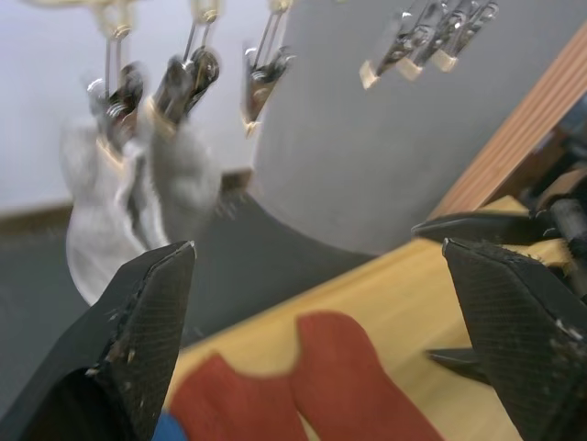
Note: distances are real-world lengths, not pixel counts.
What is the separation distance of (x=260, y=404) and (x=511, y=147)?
43.0 centimetres

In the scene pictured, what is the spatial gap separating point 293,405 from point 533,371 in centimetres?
23.2

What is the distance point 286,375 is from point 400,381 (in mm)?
99

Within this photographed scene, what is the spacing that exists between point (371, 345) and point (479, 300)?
0.805 ft

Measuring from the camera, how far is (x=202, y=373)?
10.34 inches

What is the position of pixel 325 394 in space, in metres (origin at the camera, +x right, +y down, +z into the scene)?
(0.027, 0.137, 0.276)

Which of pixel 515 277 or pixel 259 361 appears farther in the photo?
pixel 259 361

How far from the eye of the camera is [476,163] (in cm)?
49.0

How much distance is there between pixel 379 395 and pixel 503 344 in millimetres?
239

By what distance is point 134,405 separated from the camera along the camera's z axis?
0.062 meters

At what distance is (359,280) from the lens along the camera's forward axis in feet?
1.176

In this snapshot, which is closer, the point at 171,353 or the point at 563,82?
the point at 171,353

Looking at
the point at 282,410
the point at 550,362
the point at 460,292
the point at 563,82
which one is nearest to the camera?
the point at 550,362

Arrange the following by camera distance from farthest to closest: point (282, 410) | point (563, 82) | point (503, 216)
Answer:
point (563, 82) → point (282, 410) → point (503, 216)

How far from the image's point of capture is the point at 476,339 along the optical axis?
3.51 inches

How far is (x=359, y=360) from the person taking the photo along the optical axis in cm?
30.1

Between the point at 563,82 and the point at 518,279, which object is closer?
the point at 518,279

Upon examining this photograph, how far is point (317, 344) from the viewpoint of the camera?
0.301m

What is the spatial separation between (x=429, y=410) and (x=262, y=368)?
14.1 cm

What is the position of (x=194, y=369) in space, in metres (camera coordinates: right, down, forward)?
(-0.071, 0.112, 0.265)

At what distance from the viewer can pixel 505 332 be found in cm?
7.5

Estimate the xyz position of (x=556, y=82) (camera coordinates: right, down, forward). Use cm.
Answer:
(30.0, -15.2, 39.7)

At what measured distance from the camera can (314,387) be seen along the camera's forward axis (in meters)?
0.278
